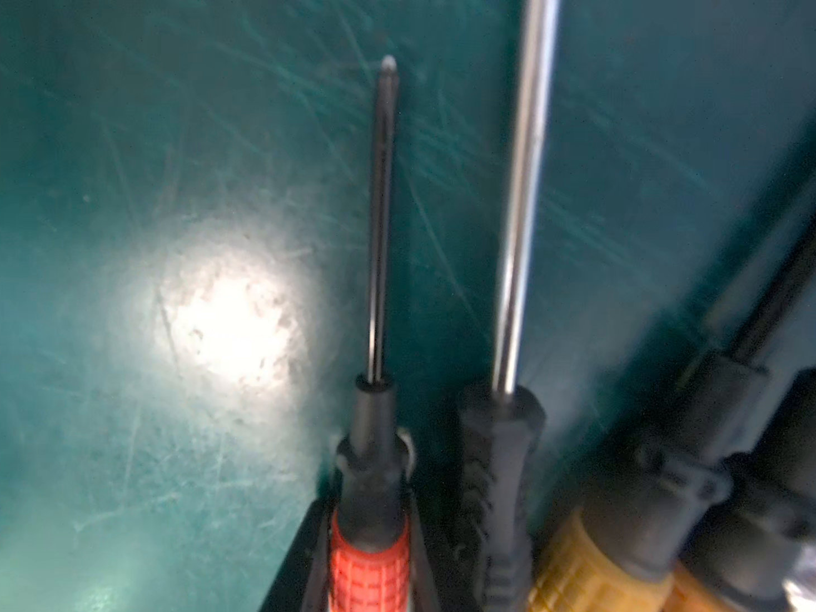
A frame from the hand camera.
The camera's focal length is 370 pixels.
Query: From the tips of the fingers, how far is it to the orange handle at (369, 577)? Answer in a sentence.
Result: The gap from the gripper tips to the orange handle at (369, 577) is around 1.7 centimeters.
